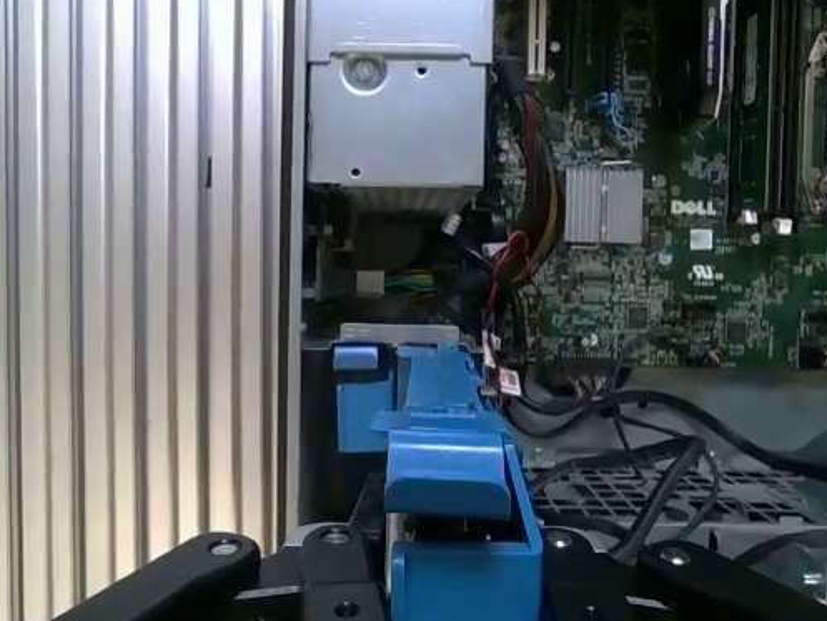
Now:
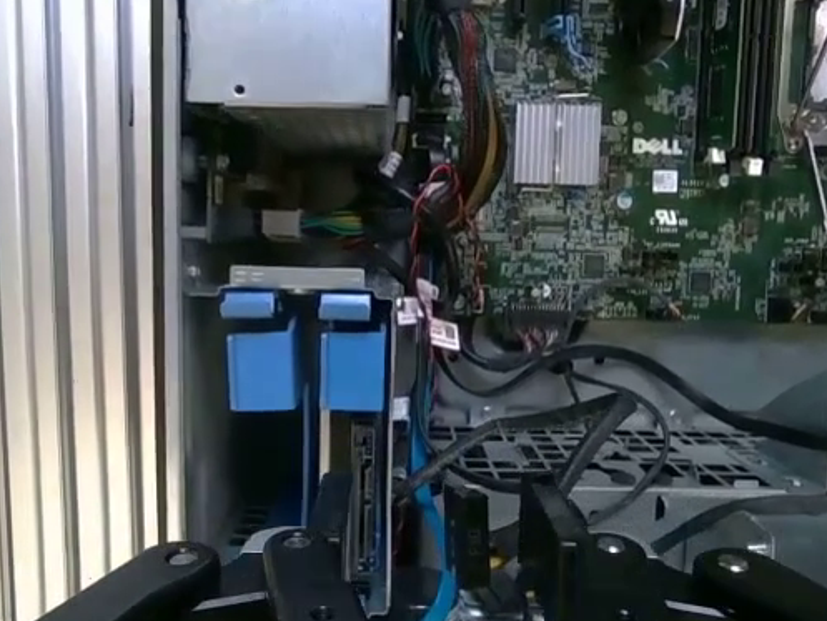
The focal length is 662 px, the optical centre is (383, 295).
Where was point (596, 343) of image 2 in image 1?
[641, 389]
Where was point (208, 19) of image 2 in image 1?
[330, 113]
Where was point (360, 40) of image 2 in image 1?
[458, 131]
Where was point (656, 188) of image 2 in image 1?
[693, 246]
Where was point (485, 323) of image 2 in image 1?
[536, 370]
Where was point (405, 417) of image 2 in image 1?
hidden
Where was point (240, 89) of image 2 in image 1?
[356, 171]
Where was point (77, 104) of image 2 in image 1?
[162, 169]
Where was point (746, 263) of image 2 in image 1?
[778, 314]
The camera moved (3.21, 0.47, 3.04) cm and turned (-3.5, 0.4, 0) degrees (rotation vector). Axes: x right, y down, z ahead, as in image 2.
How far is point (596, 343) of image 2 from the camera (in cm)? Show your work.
Same point in image 1: (641, 389)
Lens distortion: small
Without the rotation = (641, 389) rotated by (3.5, -0.4, 0) degrees = (634, 348)
Shift in x = 634 − 596 = 38 px
Pixels from centre = 634 − 383 = 251 px
Depth = (focal length × move right − pixels from centre × move ahead) / shift = (662 × 3.21 − 251 × 3.04) / 38 = (2125.02 − 763.04) / 38 = 1361.98 / 38 = 35.8 cm
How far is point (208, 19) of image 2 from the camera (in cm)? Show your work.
Same point in image 1: (330, 113)
Lens distortion: small
Without the rotation = (330, 113) rotated by (3.5, -0.4, 0) degrees = (324, 69)
Shift in x = 324 − 208 = 116 px
Pixels from centre = 324 − 383 = -59 px
Depth = (focal length × move right − pixels from centre × move ahead) / shift = (662 × 3.21 − (-59) × 3.04) / 116 = (2125.02 − (-179.36)) / 116 = 2304.38 / 116 = 19.9 cm
